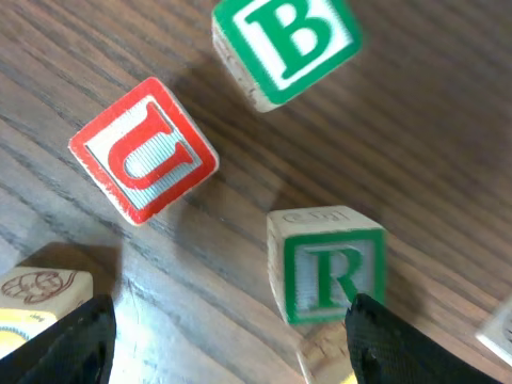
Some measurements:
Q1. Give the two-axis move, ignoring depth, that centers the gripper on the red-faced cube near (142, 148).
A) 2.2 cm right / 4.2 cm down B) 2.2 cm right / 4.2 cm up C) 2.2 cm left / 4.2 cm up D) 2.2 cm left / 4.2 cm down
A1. C) 2.2 cm left / 4.2 cm up

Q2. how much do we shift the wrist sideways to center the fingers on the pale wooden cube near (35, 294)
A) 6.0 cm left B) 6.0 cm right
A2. A) 6.0 cm left

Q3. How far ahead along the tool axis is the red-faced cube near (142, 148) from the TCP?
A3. 1.7 cm

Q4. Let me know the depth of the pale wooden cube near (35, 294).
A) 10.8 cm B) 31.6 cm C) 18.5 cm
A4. A) 10.8 cm

